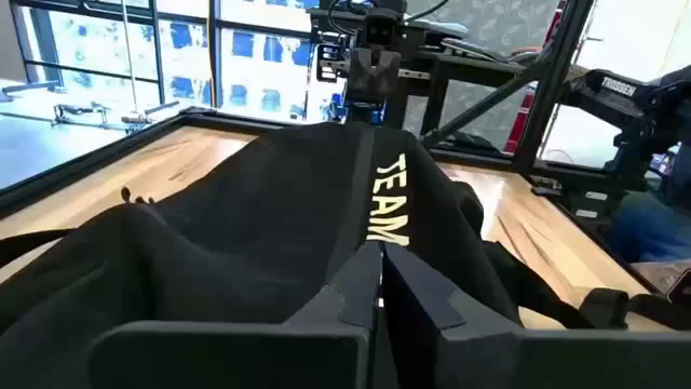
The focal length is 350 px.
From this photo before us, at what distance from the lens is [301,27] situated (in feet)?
8.934

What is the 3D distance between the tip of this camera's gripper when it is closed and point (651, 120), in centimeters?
82.8

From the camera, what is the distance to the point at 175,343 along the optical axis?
3.4 centimetres

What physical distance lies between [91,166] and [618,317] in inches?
27.16

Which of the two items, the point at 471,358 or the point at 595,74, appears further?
the point at 595,74

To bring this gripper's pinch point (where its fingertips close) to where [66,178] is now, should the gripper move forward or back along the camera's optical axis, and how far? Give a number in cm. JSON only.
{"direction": "forward", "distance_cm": 36.5}

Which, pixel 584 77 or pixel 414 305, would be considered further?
pixel 584 77

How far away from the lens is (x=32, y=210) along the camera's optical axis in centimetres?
38.9

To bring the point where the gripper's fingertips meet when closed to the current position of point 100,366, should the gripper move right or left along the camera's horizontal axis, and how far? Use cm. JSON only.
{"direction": "left", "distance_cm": 3.5}

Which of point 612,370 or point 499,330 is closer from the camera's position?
point 612,370

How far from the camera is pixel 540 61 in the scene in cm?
69.5

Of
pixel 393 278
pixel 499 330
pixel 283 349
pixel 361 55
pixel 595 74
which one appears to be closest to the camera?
pixel 283 349

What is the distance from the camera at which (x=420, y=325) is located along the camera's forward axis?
0.217ft

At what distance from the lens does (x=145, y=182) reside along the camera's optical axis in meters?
0.499

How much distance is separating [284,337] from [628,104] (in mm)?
902

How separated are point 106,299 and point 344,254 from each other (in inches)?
5.45

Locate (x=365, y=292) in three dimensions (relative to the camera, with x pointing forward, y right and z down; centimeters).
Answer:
(7.0, 0.3, 1.9)

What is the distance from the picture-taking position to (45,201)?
41.1cm

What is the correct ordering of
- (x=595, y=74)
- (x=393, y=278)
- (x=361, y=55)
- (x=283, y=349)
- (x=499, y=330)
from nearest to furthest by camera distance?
(x=283, y=349)
(x=499, y=330)
(x=393, y=278)
(x=361, y=55)
(x=595, y=74)

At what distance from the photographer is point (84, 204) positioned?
0.414 metres

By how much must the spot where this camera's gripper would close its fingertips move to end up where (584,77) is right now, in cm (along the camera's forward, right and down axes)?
(63.1, 49.5, -27.7)

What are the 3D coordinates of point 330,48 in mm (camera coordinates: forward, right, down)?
(542, -28, -233)

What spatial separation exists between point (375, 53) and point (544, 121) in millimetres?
429

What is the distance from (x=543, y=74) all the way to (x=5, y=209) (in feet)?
2.873

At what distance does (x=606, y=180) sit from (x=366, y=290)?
881 mm

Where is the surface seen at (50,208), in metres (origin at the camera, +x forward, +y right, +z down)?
(0.395, -0.341, 0.012)

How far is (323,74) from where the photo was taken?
55.9cm
